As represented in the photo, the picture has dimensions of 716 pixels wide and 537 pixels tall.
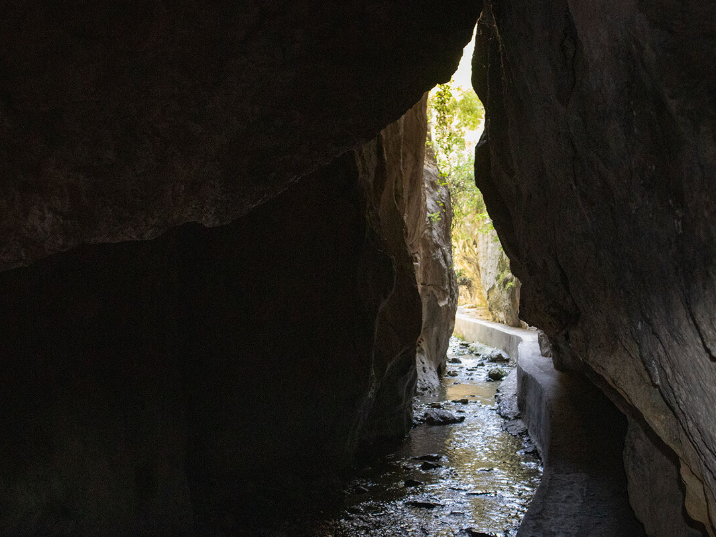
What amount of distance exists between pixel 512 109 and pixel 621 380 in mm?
1747

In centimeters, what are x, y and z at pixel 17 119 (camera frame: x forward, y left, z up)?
(260, 153, 67)

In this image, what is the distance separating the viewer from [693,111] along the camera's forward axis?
1449 mm

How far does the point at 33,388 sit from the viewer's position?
149 inches

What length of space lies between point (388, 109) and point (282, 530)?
3.49 meters

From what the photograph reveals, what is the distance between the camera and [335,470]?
18.4 feet

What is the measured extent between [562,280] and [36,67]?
2.91 m

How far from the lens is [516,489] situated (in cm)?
519

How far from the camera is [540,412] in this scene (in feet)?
20.6

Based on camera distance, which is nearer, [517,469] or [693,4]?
[693,4]

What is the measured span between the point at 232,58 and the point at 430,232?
373 inches

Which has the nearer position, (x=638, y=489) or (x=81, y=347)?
(x=638, y=489)

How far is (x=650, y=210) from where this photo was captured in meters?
1.84

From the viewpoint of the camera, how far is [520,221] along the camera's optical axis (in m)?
4.00

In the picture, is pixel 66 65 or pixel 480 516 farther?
pixel 480 516

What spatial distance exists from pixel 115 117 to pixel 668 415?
2847 mm

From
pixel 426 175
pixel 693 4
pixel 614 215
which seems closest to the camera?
pixel 693 4

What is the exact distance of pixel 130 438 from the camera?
4.16 m

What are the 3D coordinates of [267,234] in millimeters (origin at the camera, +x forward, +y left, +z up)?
(5170, 827, 315)

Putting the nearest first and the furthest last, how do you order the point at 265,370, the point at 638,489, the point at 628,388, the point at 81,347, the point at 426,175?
the point at 628,388, the point at 638,489, the point at 81,347, the point at 265,370, the point at 426,175

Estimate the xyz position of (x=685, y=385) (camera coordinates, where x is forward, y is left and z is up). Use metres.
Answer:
(1.89, -1.15, -0.41)

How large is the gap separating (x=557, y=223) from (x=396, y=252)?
382 cm

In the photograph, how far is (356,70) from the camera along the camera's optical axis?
9.52ft
